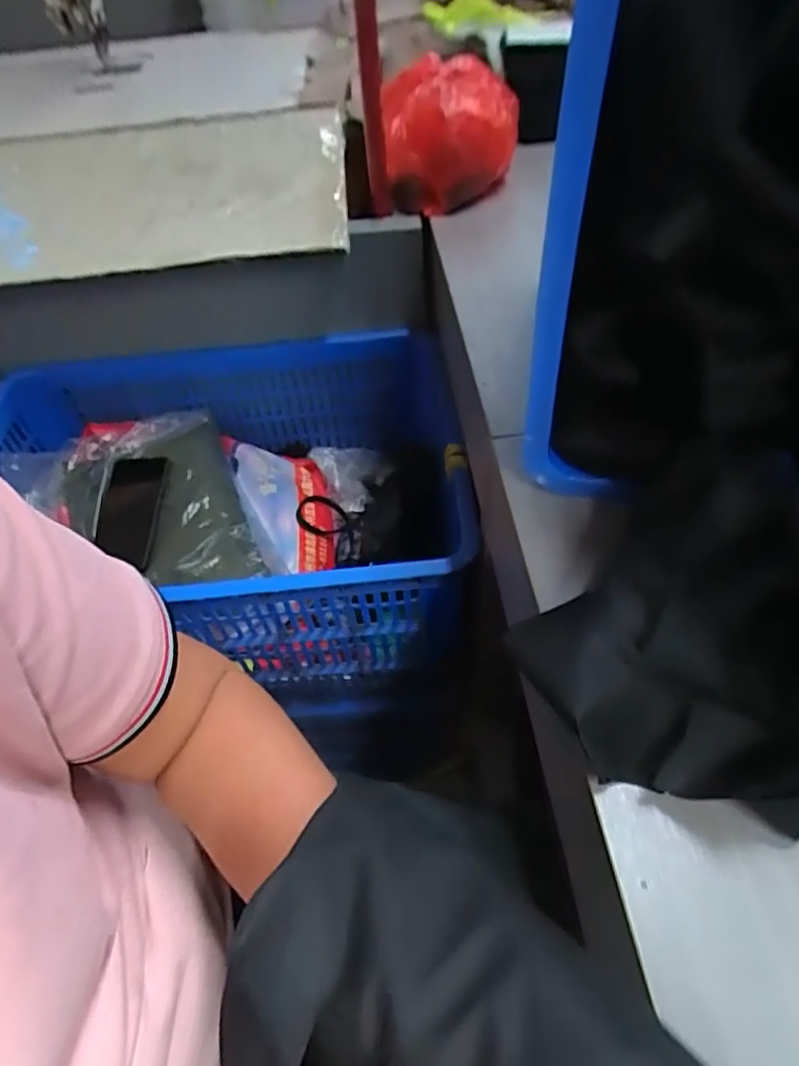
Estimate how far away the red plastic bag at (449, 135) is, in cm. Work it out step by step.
Endpoints: (435, 53), (435, 216)
Physical size ≈ 21.2 cm
Size in the image = 216 - 53 = 163 px
Focal length ≈ 620 px
Distance = focal length · physical size / size in the image = 620 · 21.2 / 163 = 80.6 cm
